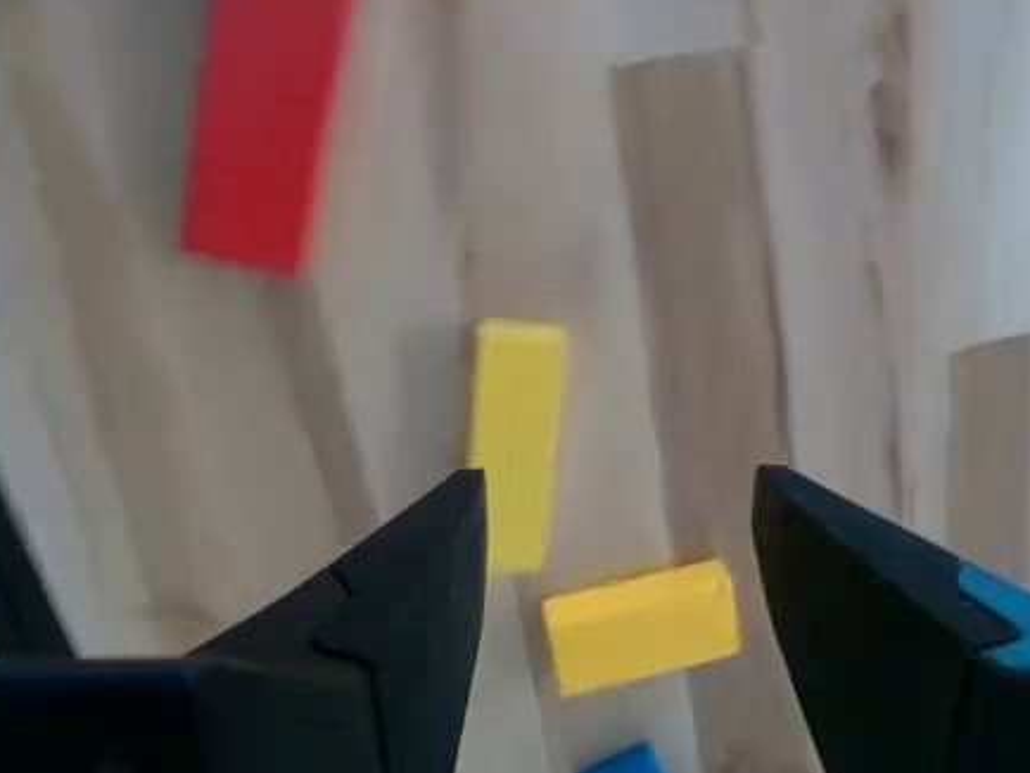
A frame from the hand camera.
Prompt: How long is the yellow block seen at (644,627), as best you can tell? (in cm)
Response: Approximately 6.0 cm

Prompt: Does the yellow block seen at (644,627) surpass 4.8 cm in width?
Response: Nope

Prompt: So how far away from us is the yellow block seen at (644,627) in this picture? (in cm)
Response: Approximately 24.3 cm

